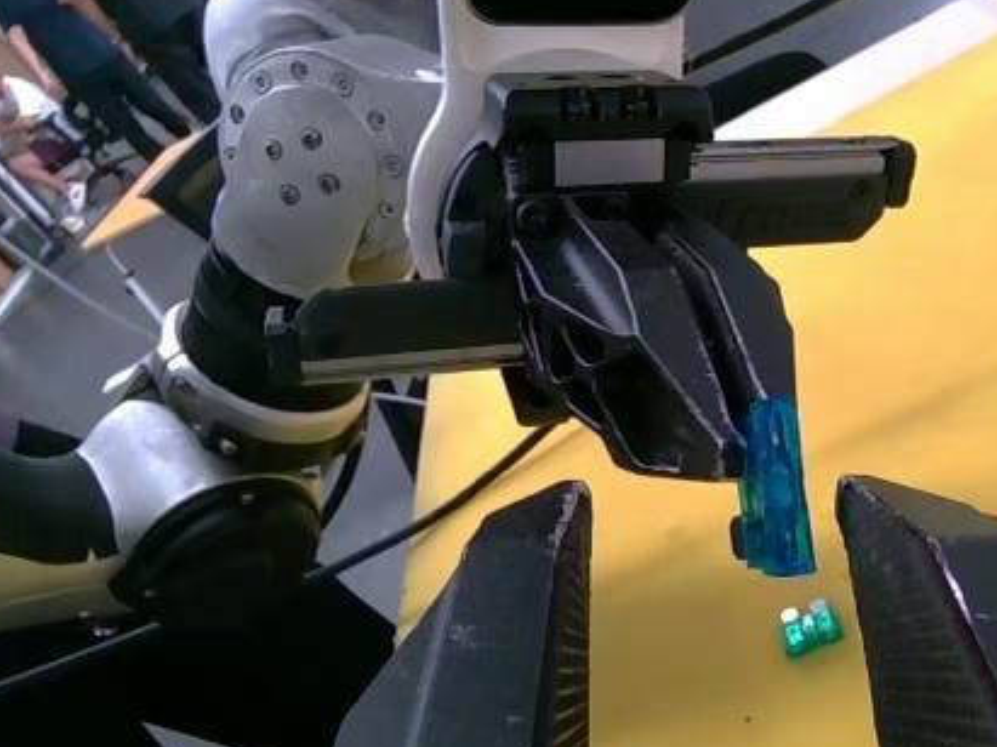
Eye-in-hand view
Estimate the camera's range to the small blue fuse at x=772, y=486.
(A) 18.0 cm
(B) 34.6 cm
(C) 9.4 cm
C

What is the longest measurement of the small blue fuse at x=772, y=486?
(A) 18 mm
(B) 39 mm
A

